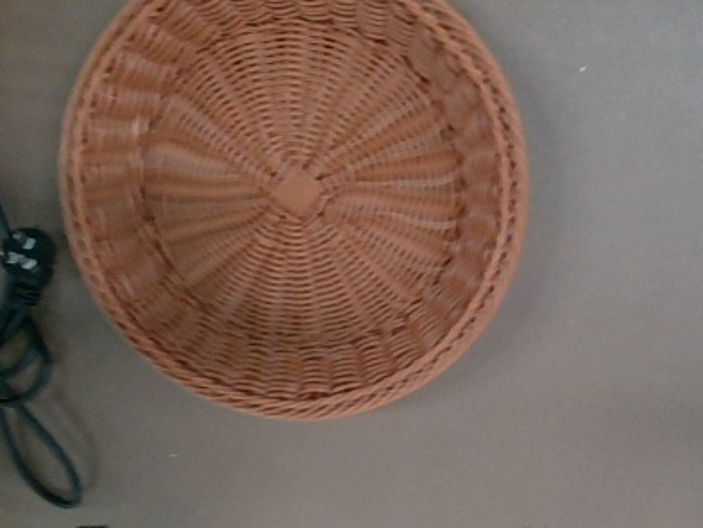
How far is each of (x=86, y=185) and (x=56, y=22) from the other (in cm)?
11.8

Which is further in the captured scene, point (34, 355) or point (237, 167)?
point (34, 355)

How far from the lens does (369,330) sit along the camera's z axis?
48.3cm

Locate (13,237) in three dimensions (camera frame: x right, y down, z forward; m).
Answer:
(-0.237, -0.018, 0.495)

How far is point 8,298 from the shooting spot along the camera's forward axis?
512 millimetres

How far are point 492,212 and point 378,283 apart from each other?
0.10 m

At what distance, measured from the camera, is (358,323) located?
1.593ft

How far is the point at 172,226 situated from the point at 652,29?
34.0 centimetres

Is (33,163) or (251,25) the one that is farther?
(33,163)

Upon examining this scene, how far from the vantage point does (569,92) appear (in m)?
0.45

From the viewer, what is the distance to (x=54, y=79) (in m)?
0.49

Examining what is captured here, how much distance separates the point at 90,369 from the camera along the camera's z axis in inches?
20.98

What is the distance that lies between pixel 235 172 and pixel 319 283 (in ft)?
0.31

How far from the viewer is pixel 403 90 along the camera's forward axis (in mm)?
453

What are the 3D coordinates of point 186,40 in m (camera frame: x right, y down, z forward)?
(-0.103, -0.140, 0.450)

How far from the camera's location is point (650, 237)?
46.6 cm

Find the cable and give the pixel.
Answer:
(15,360)
